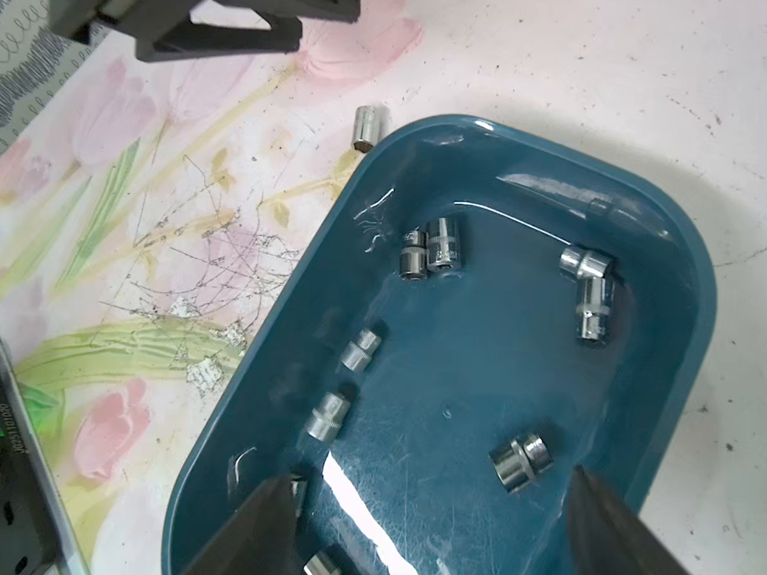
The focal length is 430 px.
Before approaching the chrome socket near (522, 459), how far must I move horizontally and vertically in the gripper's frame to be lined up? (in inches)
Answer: Right by 1.8in / down by 3.4in
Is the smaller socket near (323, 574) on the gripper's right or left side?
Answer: Left
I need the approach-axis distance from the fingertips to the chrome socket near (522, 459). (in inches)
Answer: 3.3in
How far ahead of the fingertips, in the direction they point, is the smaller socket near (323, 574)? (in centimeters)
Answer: 6.2cm
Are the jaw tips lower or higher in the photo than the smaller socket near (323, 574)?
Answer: Higher
